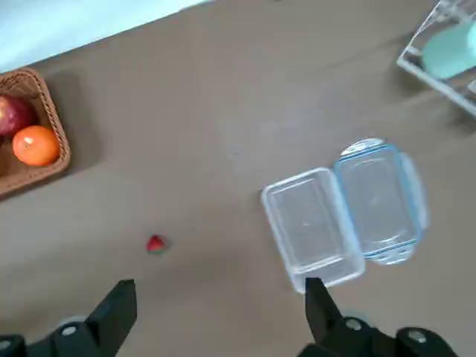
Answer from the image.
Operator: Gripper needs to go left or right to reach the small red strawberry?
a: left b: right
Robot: a
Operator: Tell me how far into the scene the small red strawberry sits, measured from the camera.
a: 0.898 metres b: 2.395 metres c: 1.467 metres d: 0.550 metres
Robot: d
